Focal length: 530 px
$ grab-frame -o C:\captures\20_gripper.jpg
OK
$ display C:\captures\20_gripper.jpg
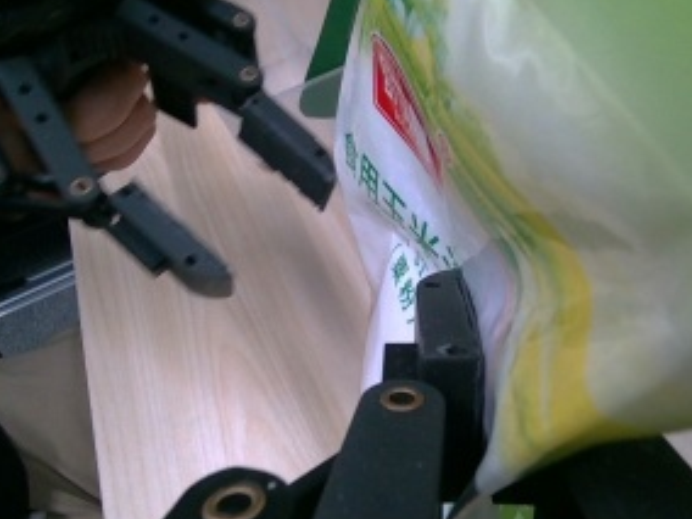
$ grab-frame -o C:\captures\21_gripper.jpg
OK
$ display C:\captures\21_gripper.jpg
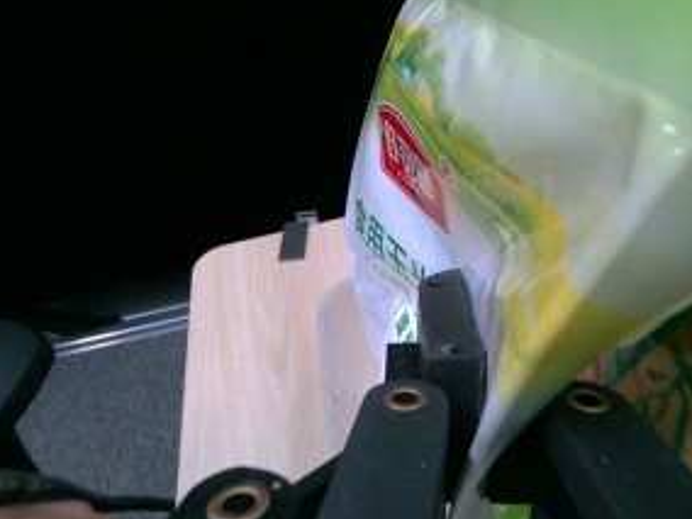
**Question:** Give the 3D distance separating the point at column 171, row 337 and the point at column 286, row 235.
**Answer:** 89 centimetres.

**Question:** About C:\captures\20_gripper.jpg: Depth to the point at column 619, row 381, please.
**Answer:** 5 centimetres.

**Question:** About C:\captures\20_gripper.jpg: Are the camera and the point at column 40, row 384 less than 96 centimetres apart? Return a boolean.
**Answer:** True

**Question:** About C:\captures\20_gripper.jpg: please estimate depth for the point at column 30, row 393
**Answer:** 39 centimetres.

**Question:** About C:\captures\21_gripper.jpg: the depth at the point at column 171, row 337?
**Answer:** 126 centimetres.

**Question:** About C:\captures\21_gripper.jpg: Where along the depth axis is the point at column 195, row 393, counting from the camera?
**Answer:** 37 centimetres.

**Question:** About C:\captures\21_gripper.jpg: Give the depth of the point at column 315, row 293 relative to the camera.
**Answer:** 42 centimetres.

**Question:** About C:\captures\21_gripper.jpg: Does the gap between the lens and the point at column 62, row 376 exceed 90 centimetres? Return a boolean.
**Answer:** True

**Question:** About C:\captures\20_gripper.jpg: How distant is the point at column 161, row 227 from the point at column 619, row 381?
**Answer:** 13 centimetres.

